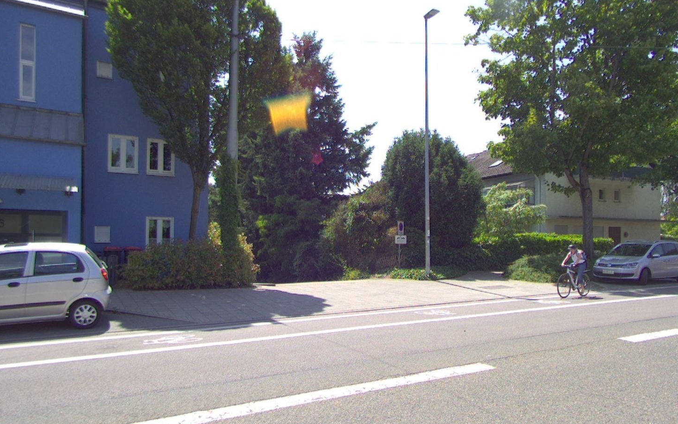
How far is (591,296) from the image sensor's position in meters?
12.5

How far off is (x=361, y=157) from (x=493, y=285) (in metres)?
21.1

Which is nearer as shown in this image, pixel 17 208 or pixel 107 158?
pixel 17 208

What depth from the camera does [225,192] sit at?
46.1 ft

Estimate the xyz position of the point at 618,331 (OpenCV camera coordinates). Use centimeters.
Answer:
(432, 178, 711)

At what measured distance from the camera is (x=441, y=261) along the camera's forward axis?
836 inches

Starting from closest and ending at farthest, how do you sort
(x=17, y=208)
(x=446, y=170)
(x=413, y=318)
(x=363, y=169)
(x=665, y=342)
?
1. (x=665, y=342)
2. (x=413, y=318)
3. (x=17, y=208)
4. (x=446, y=170)
5. (x=363, y=169)

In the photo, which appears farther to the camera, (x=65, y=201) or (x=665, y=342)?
(x=65, y=201)

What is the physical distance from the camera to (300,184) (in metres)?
30.4

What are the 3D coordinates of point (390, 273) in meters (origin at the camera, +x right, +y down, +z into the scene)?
(2.19, 2.53, 19.58)

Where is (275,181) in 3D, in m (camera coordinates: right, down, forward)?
(-4.29, -1.94, 30.73)

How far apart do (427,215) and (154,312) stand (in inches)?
548

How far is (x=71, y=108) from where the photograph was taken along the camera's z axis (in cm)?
1429

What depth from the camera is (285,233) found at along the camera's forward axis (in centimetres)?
3303

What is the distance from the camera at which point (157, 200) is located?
1645 centimetres

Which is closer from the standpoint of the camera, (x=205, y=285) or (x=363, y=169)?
(x=205, y=285)

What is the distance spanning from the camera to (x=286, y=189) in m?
32.7

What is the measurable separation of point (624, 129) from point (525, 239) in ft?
24.1

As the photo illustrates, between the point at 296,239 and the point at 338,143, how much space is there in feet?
30.2

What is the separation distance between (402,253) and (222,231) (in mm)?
9002

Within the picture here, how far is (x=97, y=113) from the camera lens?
1562cm

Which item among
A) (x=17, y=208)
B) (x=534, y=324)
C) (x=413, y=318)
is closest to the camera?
(x=534, y=324)

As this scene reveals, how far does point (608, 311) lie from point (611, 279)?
1081 cm
